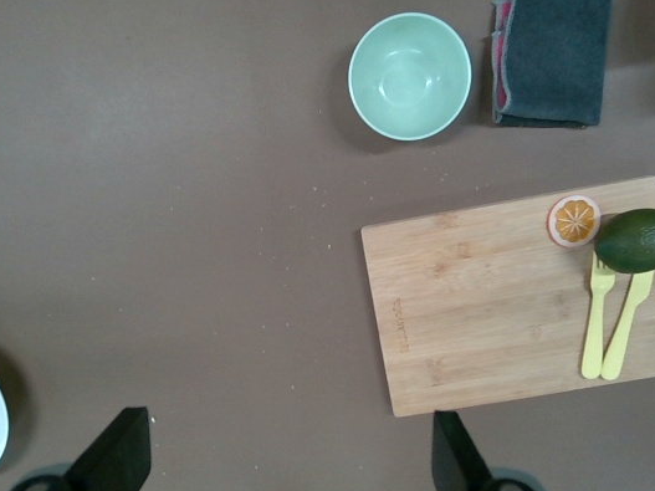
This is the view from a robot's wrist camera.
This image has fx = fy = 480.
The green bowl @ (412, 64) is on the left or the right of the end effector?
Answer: right
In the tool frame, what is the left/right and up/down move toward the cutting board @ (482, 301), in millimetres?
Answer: right by 194; down by 48
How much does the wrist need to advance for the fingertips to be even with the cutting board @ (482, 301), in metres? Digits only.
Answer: 0.386
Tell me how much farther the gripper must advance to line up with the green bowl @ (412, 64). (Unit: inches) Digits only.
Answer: 14.4
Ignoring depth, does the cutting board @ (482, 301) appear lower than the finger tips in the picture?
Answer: no
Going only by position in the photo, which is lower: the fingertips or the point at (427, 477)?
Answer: the point at (427, 477)
